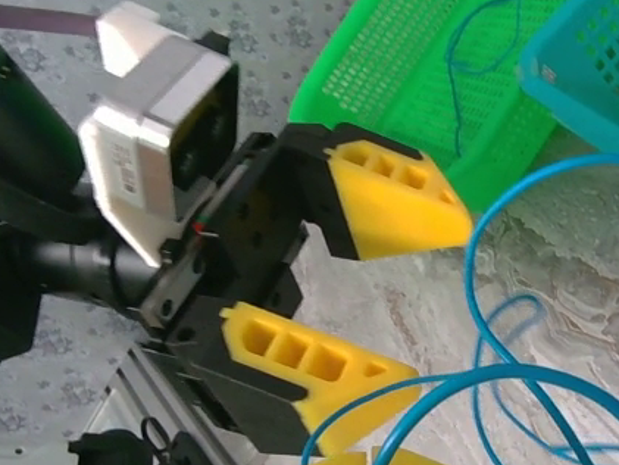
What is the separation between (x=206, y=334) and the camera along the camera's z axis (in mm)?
181

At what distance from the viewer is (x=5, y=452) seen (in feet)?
1.439

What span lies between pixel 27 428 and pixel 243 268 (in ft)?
2.240

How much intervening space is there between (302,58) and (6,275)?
0.648 meters

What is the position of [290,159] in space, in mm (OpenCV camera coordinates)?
(-7, -30, 241)

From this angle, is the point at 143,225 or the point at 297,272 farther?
the point at 297,272

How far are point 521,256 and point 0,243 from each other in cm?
34.8

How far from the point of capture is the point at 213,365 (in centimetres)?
17.3

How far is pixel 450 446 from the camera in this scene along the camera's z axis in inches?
15.99

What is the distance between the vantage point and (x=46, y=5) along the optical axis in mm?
656

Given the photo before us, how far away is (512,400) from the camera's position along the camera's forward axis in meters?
0.387

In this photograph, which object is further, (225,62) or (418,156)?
(418,156)

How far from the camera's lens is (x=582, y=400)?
0.353m

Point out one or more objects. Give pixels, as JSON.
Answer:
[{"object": "blue cable", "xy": [522, 375]}]

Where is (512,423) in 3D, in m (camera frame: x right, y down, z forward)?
(0.140, 0.132, 0.380)

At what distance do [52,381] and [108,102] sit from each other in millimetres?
706

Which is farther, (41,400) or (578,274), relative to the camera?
(41,400)

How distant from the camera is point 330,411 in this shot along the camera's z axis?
166 millimetres
